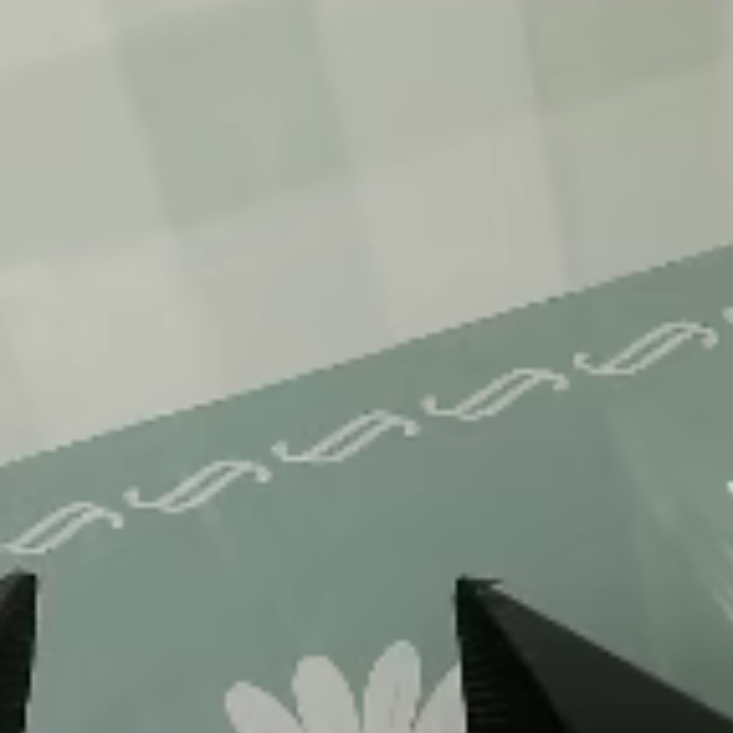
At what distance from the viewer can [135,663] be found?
28.2 centimetres

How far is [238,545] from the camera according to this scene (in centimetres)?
27.5

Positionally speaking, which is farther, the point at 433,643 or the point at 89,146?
the point at 433,643

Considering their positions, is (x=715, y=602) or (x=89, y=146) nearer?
(x=89, y=146)

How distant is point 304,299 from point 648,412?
0.083m

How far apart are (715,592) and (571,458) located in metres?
0.055

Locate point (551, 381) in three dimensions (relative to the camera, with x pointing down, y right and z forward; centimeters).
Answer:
(0.3, 4.0, 27.4)

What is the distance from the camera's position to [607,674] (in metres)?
0.092

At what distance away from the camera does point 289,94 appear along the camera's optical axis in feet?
0.790

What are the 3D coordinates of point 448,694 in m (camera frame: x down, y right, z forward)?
(0.080, 0.020, 0.300)

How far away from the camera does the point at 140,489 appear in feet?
0.873

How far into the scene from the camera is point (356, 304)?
259 mm

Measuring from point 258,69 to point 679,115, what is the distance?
0.086 m

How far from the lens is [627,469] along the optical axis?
28.6cm

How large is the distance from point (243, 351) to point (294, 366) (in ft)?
0.038

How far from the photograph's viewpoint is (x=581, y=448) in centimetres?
28.2

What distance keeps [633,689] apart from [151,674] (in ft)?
0.699

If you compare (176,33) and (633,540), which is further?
(633,540)

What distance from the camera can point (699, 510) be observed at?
0.964ft

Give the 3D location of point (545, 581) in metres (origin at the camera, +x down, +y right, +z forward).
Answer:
(0.051, 0.042, 0.294)

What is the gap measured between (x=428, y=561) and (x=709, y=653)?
79mm
